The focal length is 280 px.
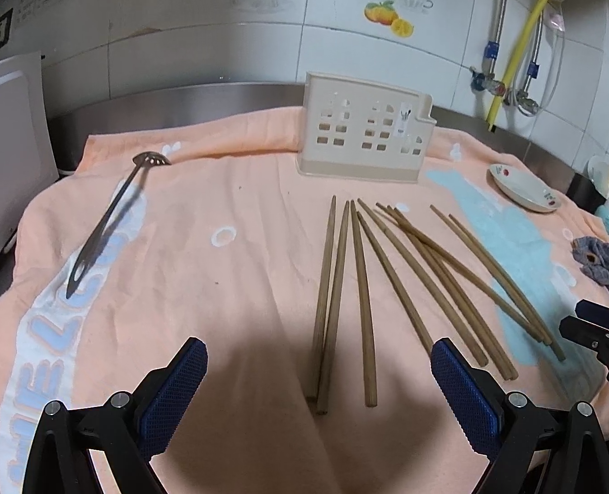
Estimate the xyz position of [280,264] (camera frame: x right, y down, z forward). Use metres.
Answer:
(-0.020, 0.014, 0.235)

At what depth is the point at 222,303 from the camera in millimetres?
196

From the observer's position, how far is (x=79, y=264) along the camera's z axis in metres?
0.205

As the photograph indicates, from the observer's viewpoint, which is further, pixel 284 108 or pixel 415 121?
pixel 284 108

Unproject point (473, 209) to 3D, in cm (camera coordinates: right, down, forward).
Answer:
(26.2, -6.3, 37.5)

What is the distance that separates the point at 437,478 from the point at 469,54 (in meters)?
0.668

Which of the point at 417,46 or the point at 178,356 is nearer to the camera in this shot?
the point at 178,356

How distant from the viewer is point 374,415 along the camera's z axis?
142mm

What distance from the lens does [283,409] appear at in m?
0.141

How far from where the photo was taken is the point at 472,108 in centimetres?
48.5

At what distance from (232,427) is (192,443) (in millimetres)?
26

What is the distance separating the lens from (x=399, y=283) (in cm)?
22.8

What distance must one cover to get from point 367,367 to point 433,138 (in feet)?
1.599

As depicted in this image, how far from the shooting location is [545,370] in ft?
0.527

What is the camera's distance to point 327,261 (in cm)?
24.4

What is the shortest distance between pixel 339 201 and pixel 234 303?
18.9cm

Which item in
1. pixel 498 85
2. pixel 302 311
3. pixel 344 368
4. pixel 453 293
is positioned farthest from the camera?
pixel 498 85

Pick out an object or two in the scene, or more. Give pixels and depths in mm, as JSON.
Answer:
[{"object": "slotted metal ladle", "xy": [96, 237], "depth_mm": 229}]
